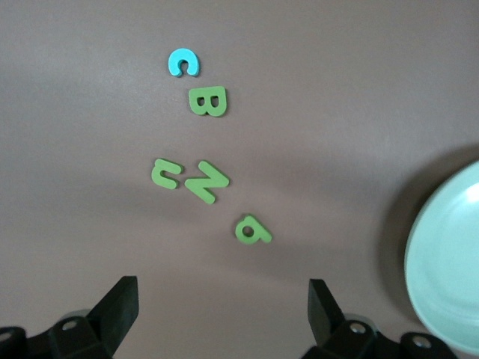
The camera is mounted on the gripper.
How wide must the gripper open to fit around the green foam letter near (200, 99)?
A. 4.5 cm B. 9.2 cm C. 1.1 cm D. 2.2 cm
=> D
